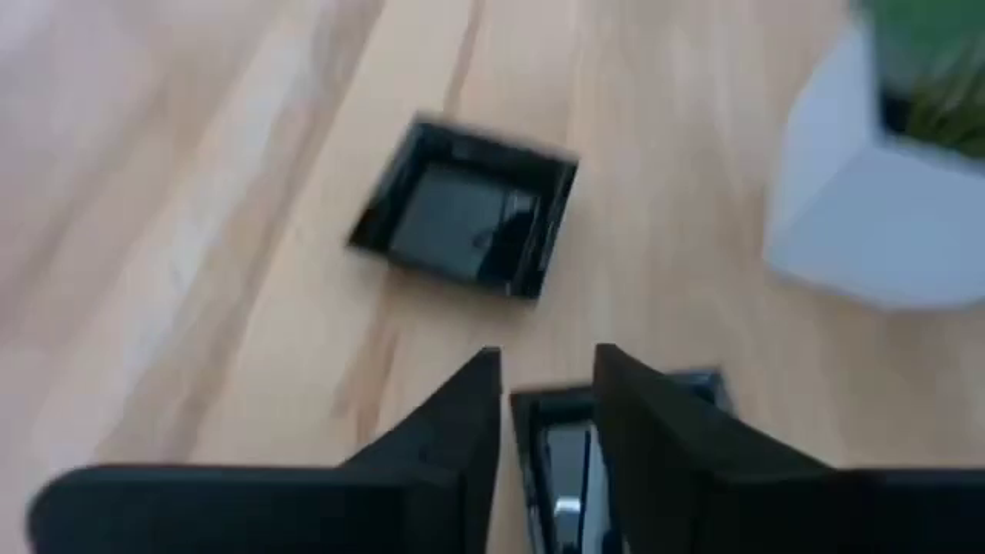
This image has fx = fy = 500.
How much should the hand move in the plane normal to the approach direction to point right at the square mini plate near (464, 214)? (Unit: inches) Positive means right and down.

-0.8, -0.7

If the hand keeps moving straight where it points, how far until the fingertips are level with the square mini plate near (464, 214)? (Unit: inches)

2.9

